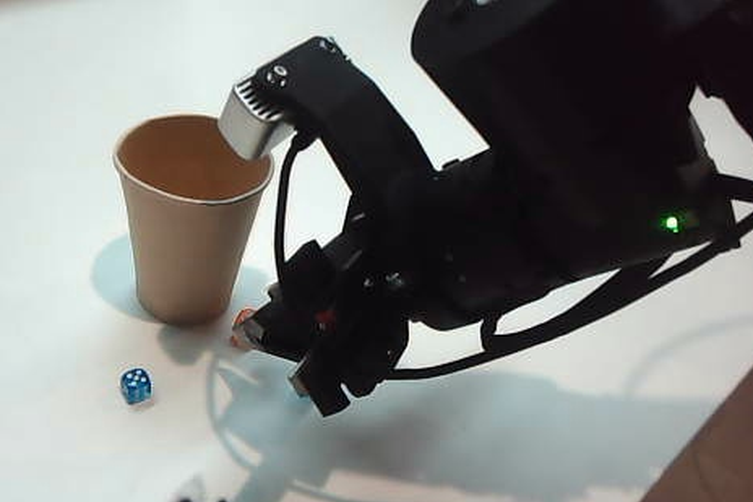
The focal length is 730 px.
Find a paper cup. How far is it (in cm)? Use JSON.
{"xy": [210, 225], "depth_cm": 33.7}
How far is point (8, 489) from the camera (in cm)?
31.1
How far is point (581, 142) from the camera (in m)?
0.196
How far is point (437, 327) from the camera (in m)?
0.284
